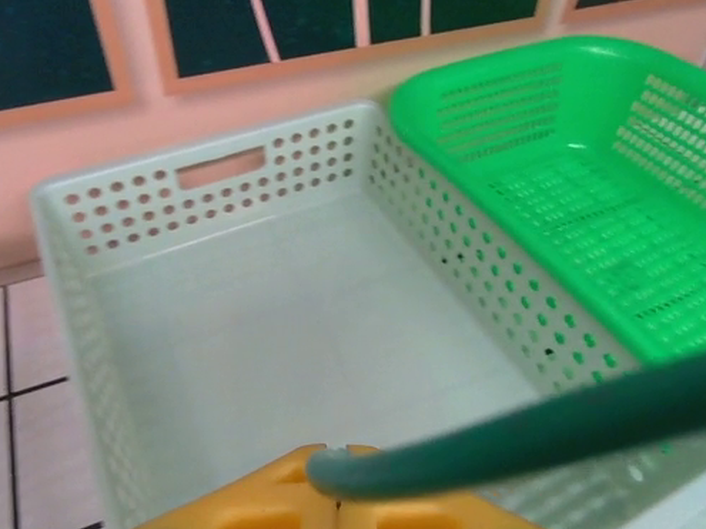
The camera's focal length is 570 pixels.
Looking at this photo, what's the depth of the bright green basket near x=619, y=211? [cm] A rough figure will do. 48
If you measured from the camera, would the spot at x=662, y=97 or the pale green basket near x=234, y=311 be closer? pale green basket near x=234, y=311
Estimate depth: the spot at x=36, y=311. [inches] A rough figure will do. 15
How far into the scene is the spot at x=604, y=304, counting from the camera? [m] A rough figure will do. 0.28
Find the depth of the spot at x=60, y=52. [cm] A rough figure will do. 35
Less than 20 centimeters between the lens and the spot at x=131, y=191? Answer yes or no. no
